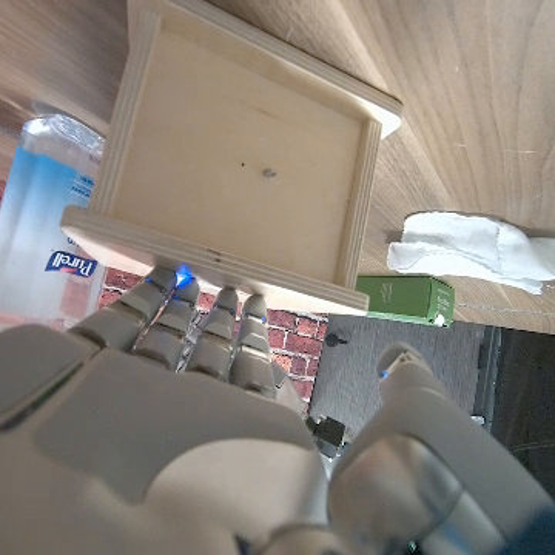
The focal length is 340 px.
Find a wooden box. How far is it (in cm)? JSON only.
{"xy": [232, 191], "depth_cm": 15.3}
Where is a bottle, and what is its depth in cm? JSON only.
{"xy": [39, 285], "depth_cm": 27.8}
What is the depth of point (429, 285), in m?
0.507
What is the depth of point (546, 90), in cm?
15.6
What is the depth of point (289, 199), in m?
0.160
